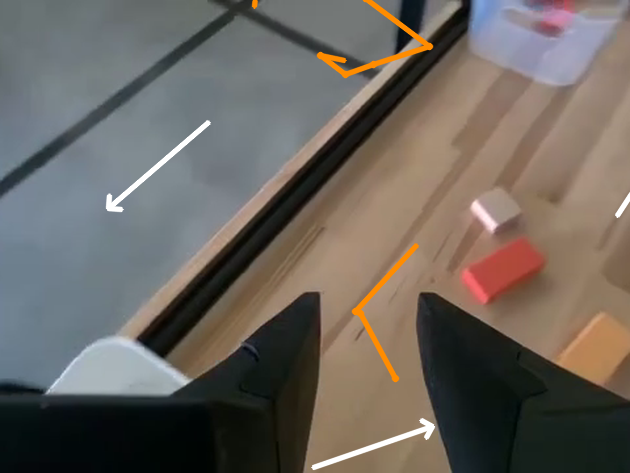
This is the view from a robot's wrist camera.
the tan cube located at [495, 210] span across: 1.3 inches.
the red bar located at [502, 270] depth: 13.2 inches.
